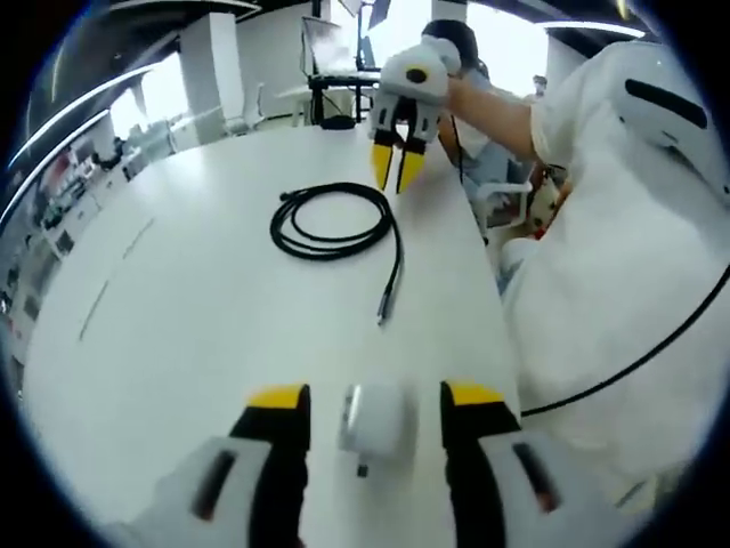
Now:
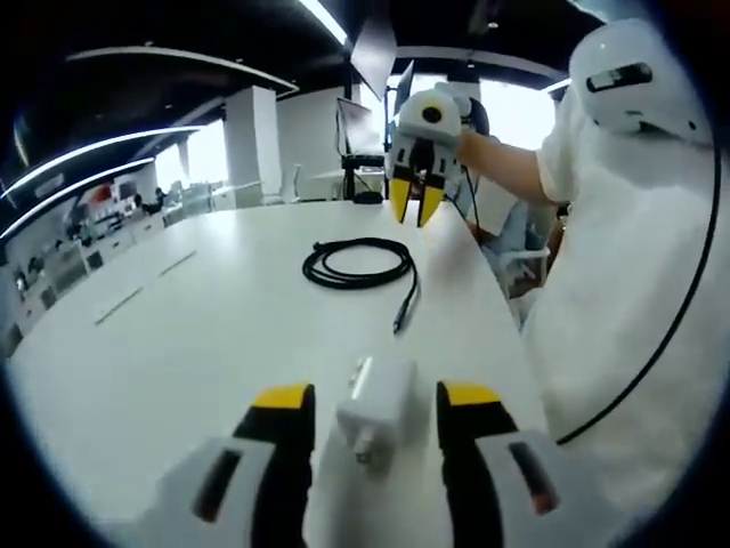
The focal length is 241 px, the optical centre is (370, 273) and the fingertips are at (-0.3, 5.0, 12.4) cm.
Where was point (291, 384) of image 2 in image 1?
[285, 384]
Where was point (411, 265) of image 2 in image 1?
[391, 224]
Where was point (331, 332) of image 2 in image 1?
[312, 320]
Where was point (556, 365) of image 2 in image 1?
[534, 348]
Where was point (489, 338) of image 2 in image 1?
[474, 323]
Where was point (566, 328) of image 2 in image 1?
[551, 314]
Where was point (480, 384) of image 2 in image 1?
[478, 380]
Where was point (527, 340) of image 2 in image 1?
[508, 317]
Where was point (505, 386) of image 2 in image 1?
[487, 377]
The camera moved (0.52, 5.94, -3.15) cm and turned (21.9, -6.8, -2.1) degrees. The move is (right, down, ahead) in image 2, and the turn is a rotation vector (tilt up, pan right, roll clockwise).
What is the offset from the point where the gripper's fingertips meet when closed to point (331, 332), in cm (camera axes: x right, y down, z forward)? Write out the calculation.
In image 1: (312, 320)
Lens distortion: small
With the camera's turn undone = (312, 320) rotated by (-21.9, 6.8, 2.1) degrees = (331, 424)
Shift in y = 424 - 332 = 92 px
Pixels from centre = 424 - 273 = 151 px
Depth = (focal length * move down - pixels from centre * move ahead) / shift = (241 * 5.94 - 151 * (-3.15)) / 92 = (1431.54 - (-475.65)) / 92 = 1907.19 / 92 = 20.7 cm
Right of the camera ≈ -3.5 cm
Down from the camera ≈ 5.3 cm
Offset = (right, down, depth) - fingertips = (-3.5, 5.3, 20.7) - (-0.3, 5.0, 12.4) = (-3.2, 0.3, 8.3) cm
Between the fingers? no
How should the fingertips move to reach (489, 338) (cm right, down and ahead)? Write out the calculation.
In image 1: (474, 323)
Lens distortion: significant, but it mostly cancels in the depth
With the camera's turn undone = (474, 323) rotated by (-21.9, 6.8, 2.1) degrees = (530, 447)
Shift in y = 447 - 338 = 109 px
Pixels from centre = 447 - 273 = 174 px
Depth = (focal length * move down - pixels from centre * move ahead) / shift = (241 * 5.94 - 174 * (-3.15)) / 109 = (1431.54 - (-548.1)) / 109 = 1979.64 / 109 = 18.2 cm
Right of the camera ≈ 10.2 cm
Down from the camera ≈ 5.6 cm
Offset = (right, down, depth) - fingertips = (10.2, 5.6, 18.2) - (-0.3, 5.0, 12.4) = (10.5, 0.6, 5.8) cm
Between the fingers? no
